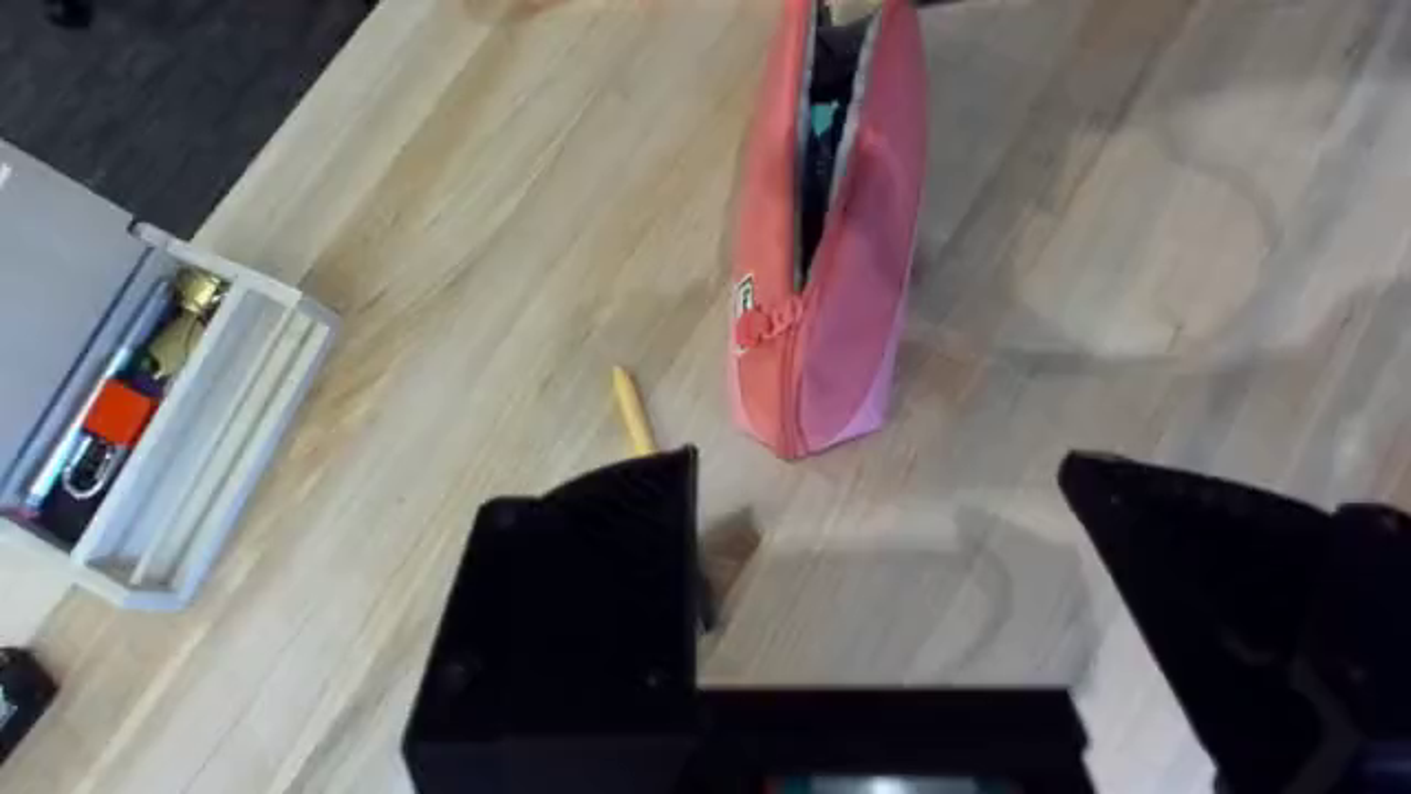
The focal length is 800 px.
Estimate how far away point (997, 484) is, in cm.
39.3
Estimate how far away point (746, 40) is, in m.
0.48
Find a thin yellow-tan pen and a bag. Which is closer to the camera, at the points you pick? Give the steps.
Thin yellow-tan pen: pixel (629, 400), depth ≈ 42.6 cm
Bag: pixel (816, 190), depth ≈ 37.2 cm
Compare the depths: 37.2 < 42.6
Closer to the camera: bag
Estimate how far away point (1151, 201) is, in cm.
41.8
